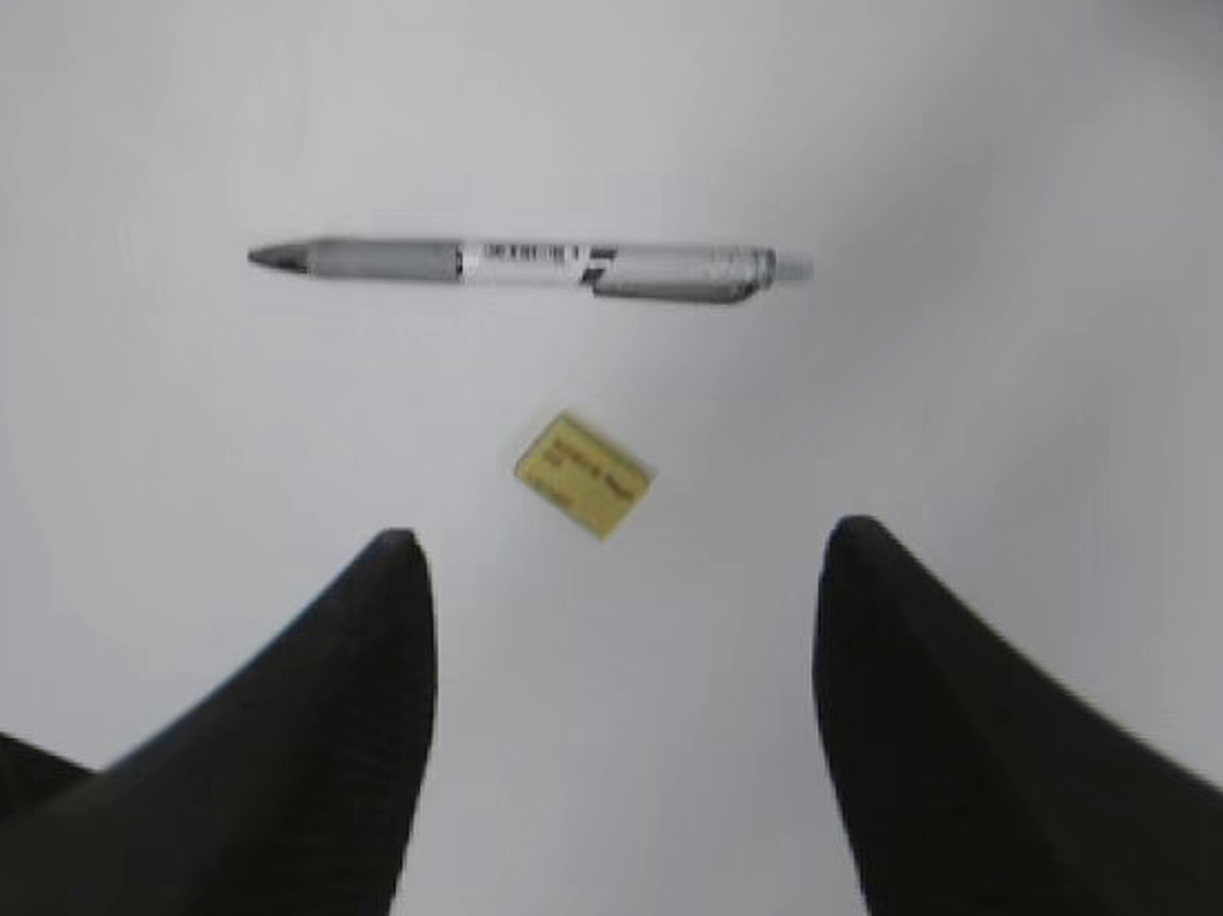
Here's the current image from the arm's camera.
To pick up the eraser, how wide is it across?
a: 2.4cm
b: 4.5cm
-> a: 2.4cm
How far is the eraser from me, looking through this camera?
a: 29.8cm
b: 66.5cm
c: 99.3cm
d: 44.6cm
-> a: 29.8cm
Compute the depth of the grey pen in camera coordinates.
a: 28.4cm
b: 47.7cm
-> a: 28.4cm
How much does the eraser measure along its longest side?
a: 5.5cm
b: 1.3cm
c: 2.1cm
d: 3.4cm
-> d: 3.4cm
